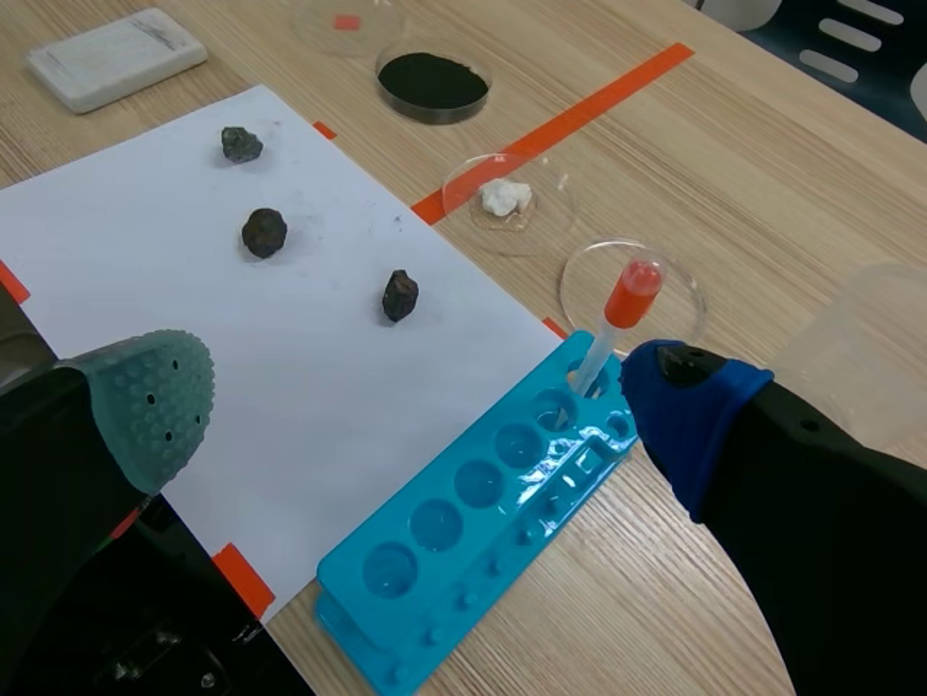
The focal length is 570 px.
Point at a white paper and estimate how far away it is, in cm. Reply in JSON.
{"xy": [339, 399], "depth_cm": 30.0}
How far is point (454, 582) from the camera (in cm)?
19.2
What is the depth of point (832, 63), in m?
1.035
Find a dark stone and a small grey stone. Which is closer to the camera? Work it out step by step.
Dark stone: at (400, 296), depth ≈ 31.4 cm
Small grey stone: at (242, 145), depth ≈ 36.1 cm
Depths: 31.4 < 36.1
Closer to the camera: dark stone
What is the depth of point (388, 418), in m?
0.298
